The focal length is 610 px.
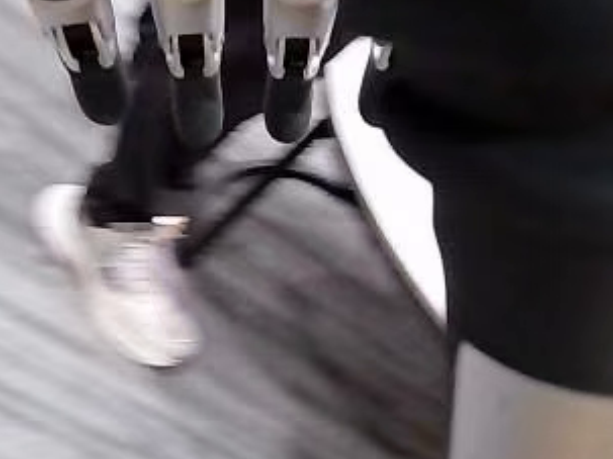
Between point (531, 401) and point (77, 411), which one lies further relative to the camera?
point (77, 411)

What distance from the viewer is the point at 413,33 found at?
6.4 cm

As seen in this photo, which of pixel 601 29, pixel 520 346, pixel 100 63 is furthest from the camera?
pixel 100 63

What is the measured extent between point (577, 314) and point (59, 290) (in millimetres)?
753

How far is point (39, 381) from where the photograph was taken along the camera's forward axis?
0.67 metres

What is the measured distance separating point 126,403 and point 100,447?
6.3 cm

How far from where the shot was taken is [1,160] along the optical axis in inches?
31.18

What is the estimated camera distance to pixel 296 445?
0.85 meters

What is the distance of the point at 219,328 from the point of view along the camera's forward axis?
881 mm

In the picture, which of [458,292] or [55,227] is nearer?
[458,292]

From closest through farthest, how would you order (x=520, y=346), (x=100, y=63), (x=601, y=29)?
(x=601, y=29)
(x=520, y=346)
(x=100, y=63)

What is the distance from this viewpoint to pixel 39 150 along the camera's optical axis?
844mm

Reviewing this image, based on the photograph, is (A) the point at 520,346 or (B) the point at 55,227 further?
(B) the point at 55,227

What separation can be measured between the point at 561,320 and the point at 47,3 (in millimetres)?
107

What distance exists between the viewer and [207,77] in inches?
6.63

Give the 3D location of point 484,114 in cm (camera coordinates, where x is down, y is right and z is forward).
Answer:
(-1.2, 1.8, 6.6)

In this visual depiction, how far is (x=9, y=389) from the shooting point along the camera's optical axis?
644mm

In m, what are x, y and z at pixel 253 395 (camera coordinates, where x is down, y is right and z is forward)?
(0.238, -0.076, 0.854)

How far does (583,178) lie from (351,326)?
104.3 centimetres

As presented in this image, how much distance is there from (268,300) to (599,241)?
0.93 metres

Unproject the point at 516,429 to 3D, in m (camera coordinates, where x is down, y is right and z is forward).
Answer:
(0.028, 0.029, 0.085)

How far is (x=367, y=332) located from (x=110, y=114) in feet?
3.24

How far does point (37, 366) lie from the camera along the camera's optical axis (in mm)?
675
